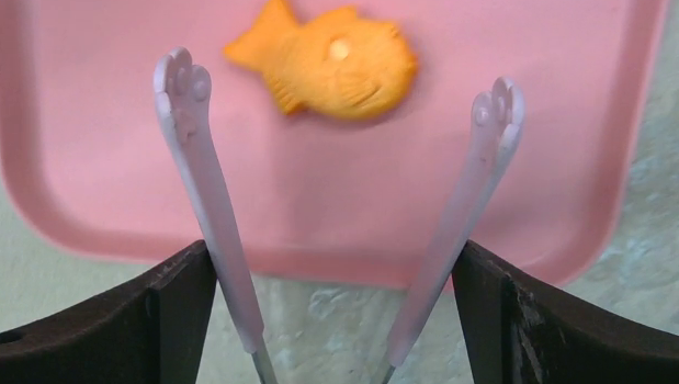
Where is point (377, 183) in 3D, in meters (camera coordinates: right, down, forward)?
(0.014, -0.003, 0.177)

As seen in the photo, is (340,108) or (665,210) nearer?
(340,108)

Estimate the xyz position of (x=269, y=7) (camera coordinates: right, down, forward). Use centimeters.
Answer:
(-2.3, -6.1, 15.7)

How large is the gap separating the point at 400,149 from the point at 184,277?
0.090 meters

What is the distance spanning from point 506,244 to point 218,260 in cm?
10.5

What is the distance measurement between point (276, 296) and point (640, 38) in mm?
159

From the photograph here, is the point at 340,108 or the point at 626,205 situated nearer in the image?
the point at 340,108

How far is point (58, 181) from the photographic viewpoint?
0.182 m

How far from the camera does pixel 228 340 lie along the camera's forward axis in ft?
0.645

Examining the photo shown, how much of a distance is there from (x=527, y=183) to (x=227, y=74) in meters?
0.115

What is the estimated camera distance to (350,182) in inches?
6.97

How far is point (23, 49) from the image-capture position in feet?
0.558

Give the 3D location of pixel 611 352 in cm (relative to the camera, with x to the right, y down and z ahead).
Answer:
(3.8, 2.2, 6.5)

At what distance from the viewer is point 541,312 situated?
8.8 centimetres

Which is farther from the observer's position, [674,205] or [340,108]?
[674,205]

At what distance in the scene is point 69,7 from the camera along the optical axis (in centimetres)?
16.7

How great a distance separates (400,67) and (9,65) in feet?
0.453

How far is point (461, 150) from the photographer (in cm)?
17.2

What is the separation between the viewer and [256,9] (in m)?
0.164

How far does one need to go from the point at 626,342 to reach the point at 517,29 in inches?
4.78

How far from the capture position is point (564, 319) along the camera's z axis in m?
0.084
